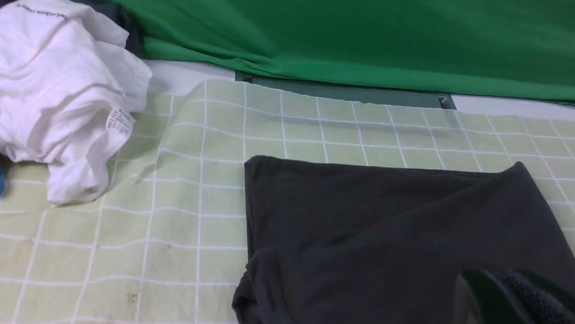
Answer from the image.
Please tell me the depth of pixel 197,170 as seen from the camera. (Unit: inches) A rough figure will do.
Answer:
22 inches
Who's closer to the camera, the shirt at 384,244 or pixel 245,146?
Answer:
the shirt at 384,244
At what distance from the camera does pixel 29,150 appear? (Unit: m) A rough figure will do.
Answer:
0.50 metres
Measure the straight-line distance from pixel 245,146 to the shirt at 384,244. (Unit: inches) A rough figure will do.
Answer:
8 inches
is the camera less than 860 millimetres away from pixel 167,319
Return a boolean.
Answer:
true
